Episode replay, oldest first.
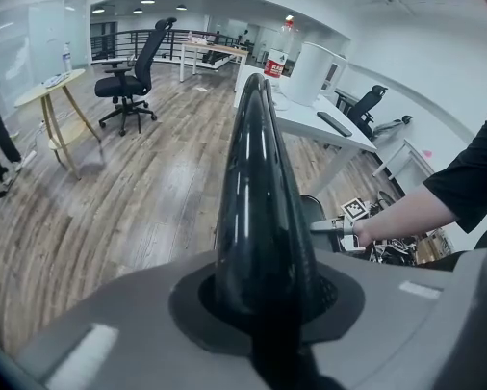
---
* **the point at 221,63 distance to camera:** 3.40 meters
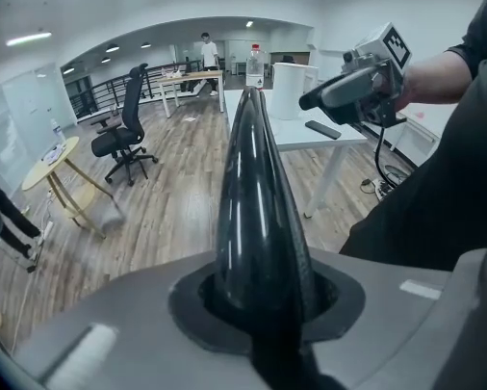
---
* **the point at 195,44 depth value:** 2.98 meters
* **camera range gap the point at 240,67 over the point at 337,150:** 3.68 meters
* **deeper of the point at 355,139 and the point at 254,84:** the point at 254,84
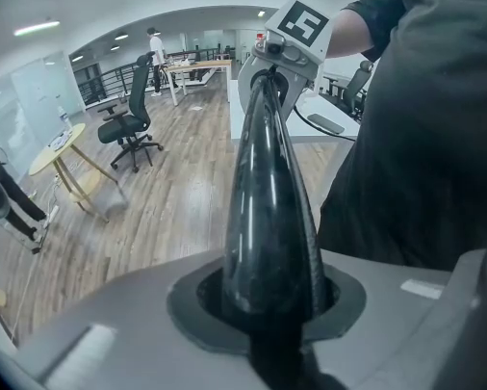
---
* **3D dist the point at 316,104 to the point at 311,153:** 0.94 meters
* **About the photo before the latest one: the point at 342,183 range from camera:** 1.23 meters
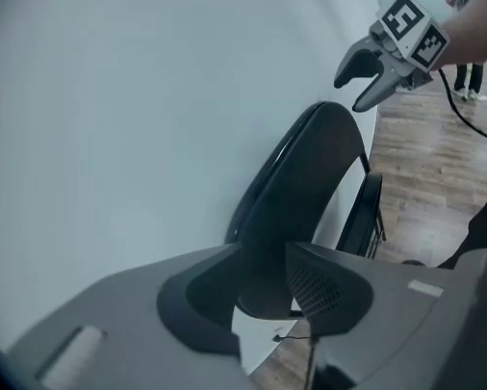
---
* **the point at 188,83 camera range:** 0.12 meters
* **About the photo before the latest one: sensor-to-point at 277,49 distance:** 0.12 meters
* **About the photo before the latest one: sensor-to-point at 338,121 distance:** 0.47 meters
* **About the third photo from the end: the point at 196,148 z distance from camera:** 1.76 meters
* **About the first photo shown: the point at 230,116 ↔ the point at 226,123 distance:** 0.20 meters
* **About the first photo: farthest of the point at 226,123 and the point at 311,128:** the point at 226,123
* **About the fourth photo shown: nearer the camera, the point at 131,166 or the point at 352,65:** the point at 131,166
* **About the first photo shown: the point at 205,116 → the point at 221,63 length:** 3.51 meters
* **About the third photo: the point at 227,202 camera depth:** 1.17 meters
